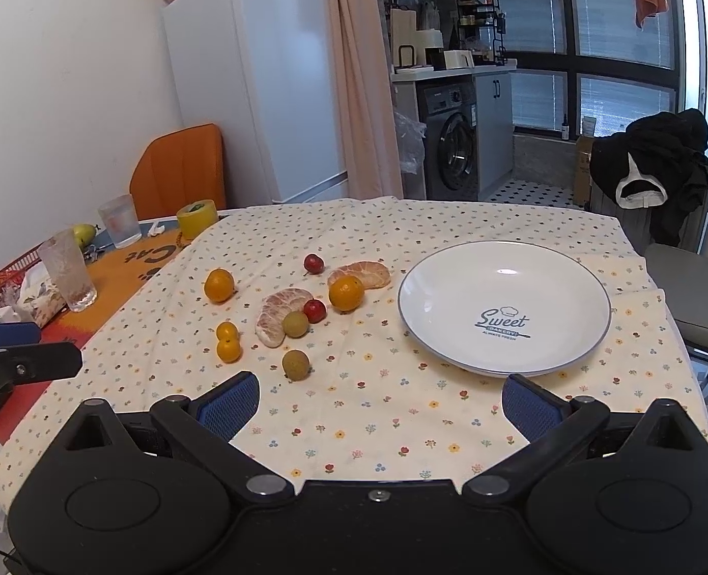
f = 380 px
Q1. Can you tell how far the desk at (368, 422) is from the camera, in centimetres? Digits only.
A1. 28.7

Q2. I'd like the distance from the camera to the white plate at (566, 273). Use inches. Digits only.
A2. 14.1

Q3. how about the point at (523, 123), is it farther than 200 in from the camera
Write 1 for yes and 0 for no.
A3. 0

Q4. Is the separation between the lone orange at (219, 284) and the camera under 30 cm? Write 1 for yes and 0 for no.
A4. 0

